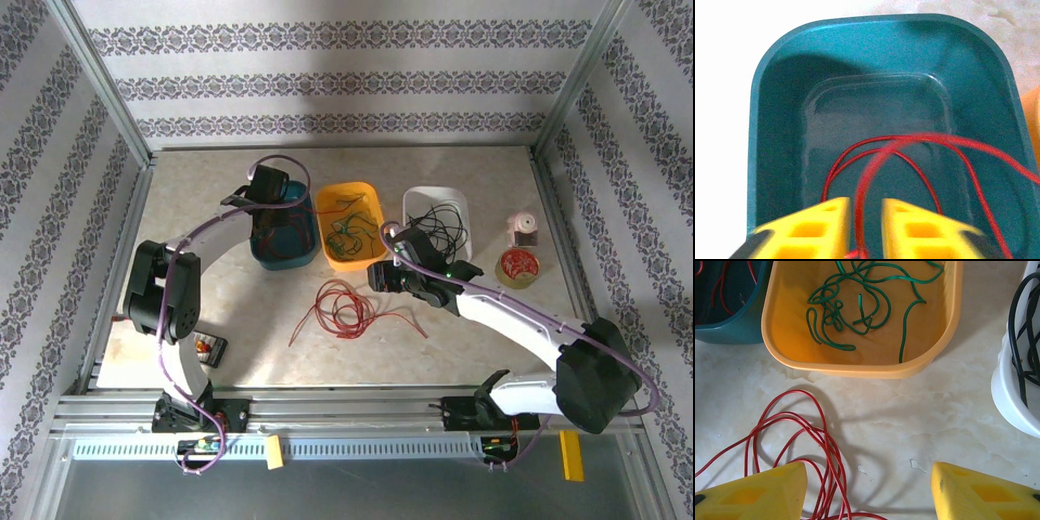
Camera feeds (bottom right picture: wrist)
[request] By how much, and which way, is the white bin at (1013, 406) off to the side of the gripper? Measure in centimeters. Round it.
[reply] Right by 9 cm.
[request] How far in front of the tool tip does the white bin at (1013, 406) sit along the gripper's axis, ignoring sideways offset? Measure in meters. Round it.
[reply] Around 0.04 m.
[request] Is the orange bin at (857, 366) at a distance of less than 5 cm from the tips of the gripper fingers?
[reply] No.
